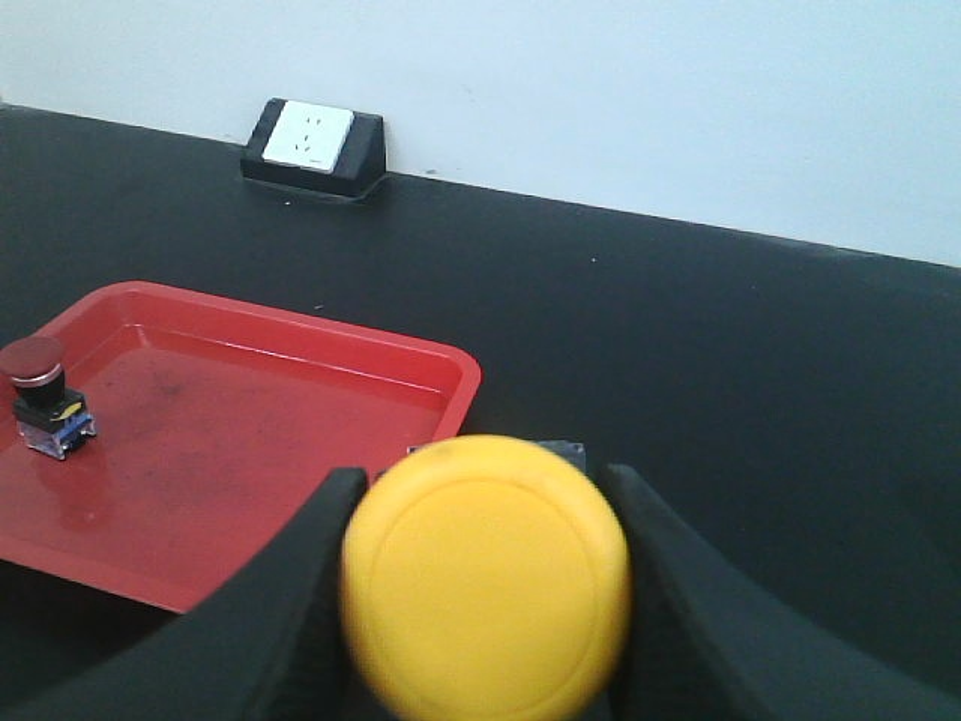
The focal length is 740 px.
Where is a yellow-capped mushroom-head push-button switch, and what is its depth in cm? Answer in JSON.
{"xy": [484, 594], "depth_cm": 8.6}
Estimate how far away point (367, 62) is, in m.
0.849
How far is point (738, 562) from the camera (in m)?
0.463
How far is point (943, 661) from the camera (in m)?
0.415
